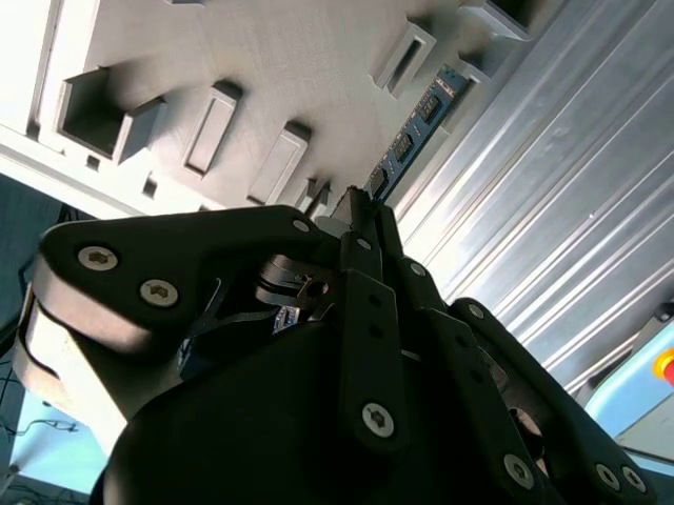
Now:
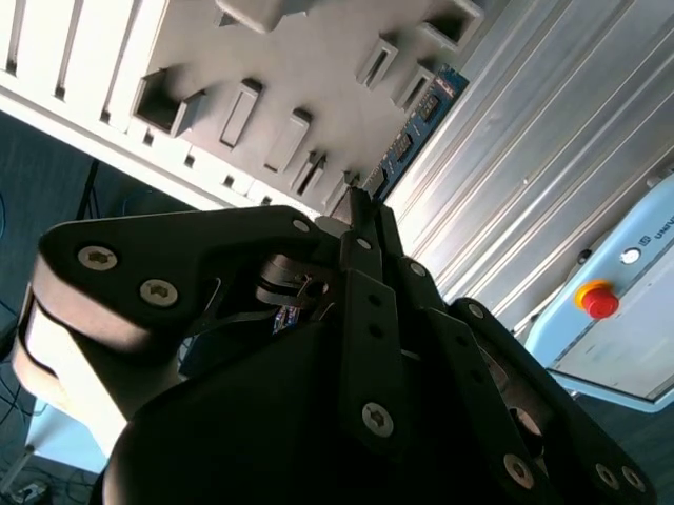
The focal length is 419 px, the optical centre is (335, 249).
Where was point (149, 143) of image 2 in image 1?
[94, 166]
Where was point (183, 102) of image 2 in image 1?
[128, 114]
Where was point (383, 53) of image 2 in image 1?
[415, 43]
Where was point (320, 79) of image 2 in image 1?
[323, 81]
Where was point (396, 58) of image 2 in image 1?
[433, 51]
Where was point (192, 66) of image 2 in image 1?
[145, 64]
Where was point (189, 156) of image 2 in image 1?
[149, 182]
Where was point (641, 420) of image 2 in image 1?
hidden
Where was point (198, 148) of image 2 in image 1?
[159, 174]
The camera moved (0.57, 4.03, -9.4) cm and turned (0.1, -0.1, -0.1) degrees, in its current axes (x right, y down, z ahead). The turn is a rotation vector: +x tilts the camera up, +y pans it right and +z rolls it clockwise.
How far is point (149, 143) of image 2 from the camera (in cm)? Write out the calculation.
Same point in image 1: (94, 166)
Lens distortion: small
Without the rotation = (94, 166) rotated by (-0.1, 0.1, 0.1) degrees = (95, 166)
Shift in x = 95 - 149 = -54 px
Pixels from centre = 95 - 335 = -240 px
Depth = (focal length * move right - pixels from centre * move ahead) / shift = (419 * 0.57 - (-240) * (-9.4)) / (-54) = (238.83 - 2256) / (-54) = -2017.17 / (-54) = 37.4 cm
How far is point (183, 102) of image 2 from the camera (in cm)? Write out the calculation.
Same point in image 1: (128, 114)
Lens distortion: small
Without the rotation = (128, 114) rotated by (-0.1, 0.1, 0.1) degrees = (129, 115)
Shift in x = 129 - 183 = -54 px
Pixels from centre = 129 - 335 = -206 px
Depth = (focal length * move right - pixels from centre * move ahead) / shift = (419 * 0.57 - (-206) * (-9.4)) / (-54) = (238.83 - 1936.4) / (-54) = -1697.57 / (-54) = 31.4 cm
